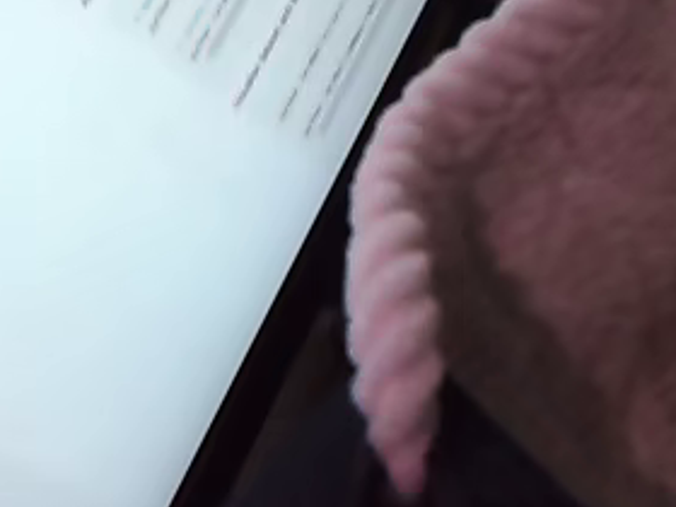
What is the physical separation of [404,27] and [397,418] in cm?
31.2

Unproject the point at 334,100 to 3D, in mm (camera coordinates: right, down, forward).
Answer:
(-1, -56, 393)

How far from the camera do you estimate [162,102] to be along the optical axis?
358mm

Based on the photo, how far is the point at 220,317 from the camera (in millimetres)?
381

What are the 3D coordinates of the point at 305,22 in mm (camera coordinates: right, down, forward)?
(-12, -82, 382)

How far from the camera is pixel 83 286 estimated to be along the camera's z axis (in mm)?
354

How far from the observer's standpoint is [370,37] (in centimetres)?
39.7

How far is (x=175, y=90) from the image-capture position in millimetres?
360

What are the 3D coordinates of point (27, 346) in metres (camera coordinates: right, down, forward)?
(-0.097, 0.029, 0.348)

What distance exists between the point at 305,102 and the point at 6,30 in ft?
0.35

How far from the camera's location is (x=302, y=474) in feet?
0.34

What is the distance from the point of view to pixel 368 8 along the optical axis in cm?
39.5

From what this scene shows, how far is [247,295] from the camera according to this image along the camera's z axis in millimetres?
386

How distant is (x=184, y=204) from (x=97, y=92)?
48mm

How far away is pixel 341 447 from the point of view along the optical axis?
0.11 meters

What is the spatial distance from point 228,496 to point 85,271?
0.319 feet

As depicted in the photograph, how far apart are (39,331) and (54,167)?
0.170 feet
